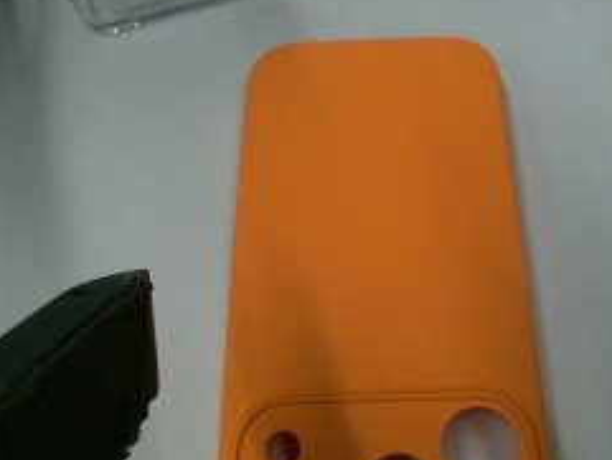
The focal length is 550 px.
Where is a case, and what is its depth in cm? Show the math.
Location: (377, 235)
Endpoints: (232, 294), (529, 294)
Span in pixels = 529 - 232 = 297 px
True span ≈ 7.4 cm
Depth = focal length * true span / span in pixels = 550 * 7.4 / 297 = 13.7 cm
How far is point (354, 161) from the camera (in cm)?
15.2
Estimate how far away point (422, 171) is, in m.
0.151
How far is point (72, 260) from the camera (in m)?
0.155
